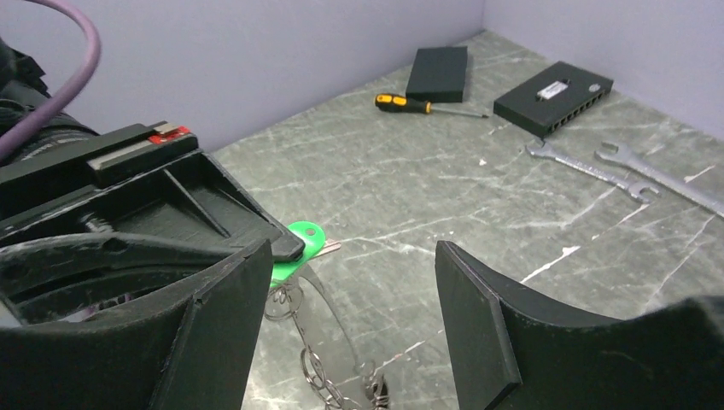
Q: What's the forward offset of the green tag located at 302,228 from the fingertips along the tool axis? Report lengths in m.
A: 0.03
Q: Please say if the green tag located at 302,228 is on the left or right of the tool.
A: left
